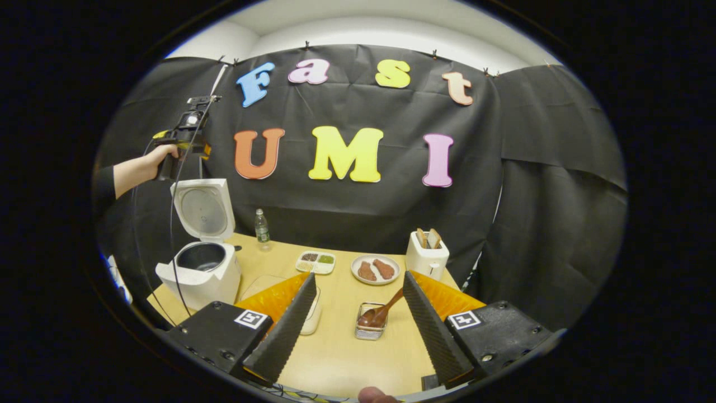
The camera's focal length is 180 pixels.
The actual distance between the spot at (429, 282) and the spot at (409, 114) is close to 0.939 m.
Between the spot at (409, 114) and the spot at (241, 285), the object deeper in the scene is the spot at (409, 114).
The straight-line distance between the spot at (241, 285) and the spot at (452, 236) is 1.078 m.
By my estimate, the spot at (452, 236) is 0.936 m from the camera.
The range from the camera to the spot at (264, 169) is 0.838 m.
Looking through the camera, the spot at (285, 93) is about 0.757 m away.
From the camera's viewpoint, the farther of the spot at (306, 214) and the spot at (429, 282) is the spot at (306, 214).
